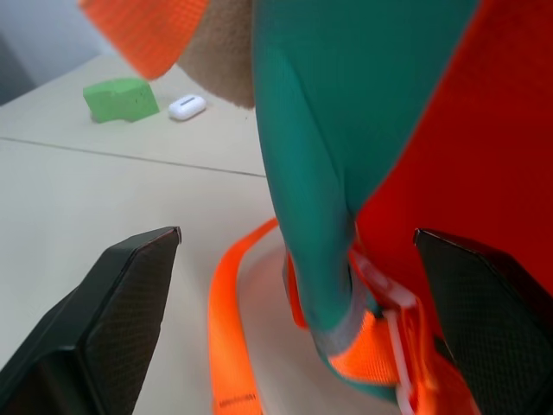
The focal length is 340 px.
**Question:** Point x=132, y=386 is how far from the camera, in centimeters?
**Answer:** 6.8

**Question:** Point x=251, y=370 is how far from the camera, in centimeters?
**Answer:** 17.1

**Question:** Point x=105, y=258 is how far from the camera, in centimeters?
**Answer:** 7.5

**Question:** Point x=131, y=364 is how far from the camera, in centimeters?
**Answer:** 6.7

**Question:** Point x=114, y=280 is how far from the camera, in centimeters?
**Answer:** 6.5

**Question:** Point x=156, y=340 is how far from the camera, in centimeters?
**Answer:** 8.2

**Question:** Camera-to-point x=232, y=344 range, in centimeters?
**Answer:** 17.9

